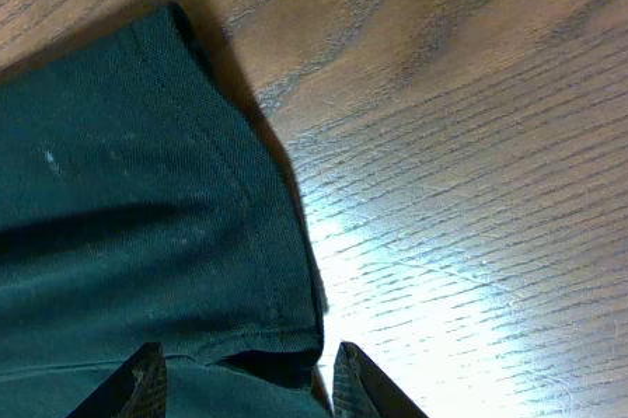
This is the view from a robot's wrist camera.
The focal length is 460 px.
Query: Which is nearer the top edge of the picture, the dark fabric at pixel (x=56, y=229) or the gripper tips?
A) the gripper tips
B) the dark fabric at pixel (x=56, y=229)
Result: B) the dark fabric at pixel (x=56, y=229)
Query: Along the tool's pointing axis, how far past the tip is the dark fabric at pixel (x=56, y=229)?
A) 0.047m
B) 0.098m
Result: B) 0.098m
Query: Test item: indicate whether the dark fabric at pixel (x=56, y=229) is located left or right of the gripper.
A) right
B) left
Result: B) left
